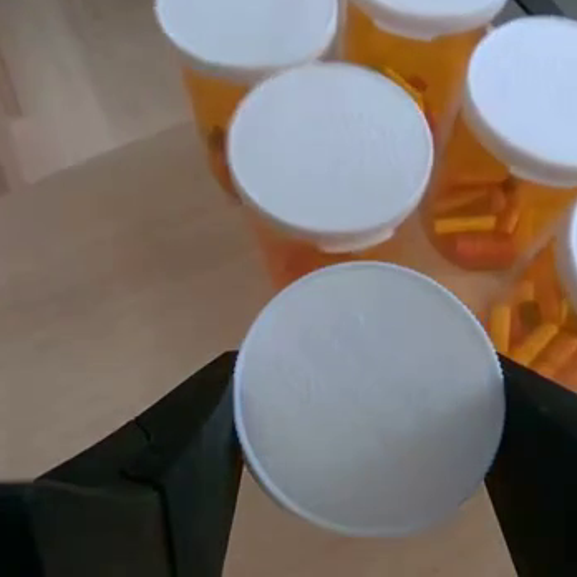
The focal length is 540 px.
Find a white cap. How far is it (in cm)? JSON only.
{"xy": [370, 387], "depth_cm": 9.0}
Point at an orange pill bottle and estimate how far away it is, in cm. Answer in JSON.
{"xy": [554, 123], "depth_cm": 12.5}
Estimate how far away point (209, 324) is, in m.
0.172
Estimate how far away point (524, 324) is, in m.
0.150
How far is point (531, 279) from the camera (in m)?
0.137
